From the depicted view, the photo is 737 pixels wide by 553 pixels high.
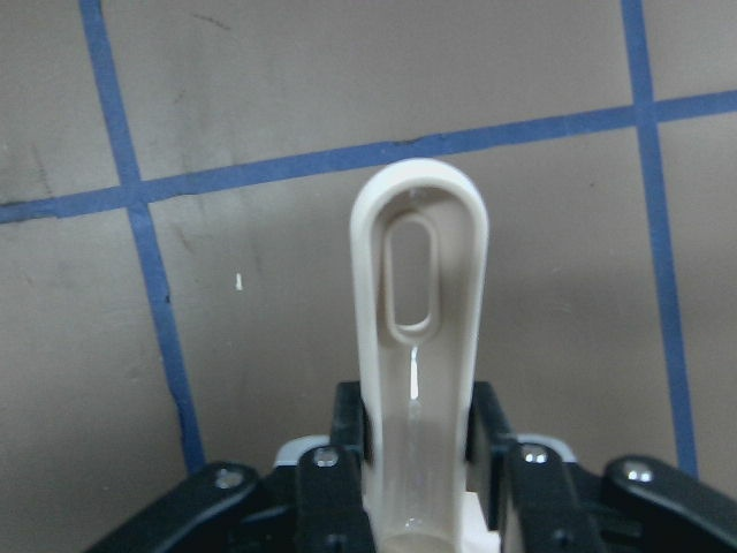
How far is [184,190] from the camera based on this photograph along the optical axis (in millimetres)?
249

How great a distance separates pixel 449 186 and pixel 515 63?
0.493 ft

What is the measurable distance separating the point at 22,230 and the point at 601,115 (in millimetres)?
274

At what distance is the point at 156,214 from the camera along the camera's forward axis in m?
0.250

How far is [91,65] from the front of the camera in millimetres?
243

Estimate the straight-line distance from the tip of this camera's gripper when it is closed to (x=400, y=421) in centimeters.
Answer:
0.7

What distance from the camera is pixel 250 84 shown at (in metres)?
0.245

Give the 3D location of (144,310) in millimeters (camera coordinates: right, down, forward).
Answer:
(-110, 17, 254)

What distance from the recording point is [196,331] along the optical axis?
0.837 feet

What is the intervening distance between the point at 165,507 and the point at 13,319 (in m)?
0.210

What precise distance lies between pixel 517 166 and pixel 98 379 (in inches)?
8.75

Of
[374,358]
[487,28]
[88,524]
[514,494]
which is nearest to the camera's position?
[514,494]

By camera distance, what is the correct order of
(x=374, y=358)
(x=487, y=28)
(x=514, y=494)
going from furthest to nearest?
(x=487, y=28), (x=374, y=358), (x=514, y=494)

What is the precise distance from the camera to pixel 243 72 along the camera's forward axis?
0.244 meters

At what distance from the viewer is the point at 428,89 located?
0.246 m

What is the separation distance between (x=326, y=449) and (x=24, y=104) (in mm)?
231

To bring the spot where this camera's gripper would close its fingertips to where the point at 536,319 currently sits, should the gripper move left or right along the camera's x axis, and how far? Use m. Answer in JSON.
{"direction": "right", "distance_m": 0.064}

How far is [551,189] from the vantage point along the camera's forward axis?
250 millimetres

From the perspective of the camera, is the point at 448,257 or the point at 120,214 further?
the point at 120,214

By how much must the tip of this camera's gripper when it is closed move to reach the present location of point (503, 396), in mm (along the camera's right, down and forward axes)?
(49, 20, 101)

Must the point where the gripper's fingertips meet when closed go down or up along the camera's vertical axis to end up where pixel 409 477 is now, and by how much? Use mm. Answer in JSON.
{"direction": "down", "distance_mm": 24}

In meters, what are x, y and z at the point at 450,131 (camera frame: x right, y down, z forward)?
(0.034, -0.066, 0.248)

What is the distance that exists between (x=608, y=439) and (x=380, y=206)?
0.202 metres

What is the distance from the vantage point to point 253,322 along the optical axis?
0.255 m

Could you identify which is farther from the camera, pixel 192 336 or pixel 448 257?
pixel 192 336

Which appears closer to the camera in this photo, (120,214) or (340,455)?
(340,455)

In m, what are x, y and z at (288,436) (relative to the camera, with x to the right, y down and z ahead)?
(-0.043, 0.078, 0.261)
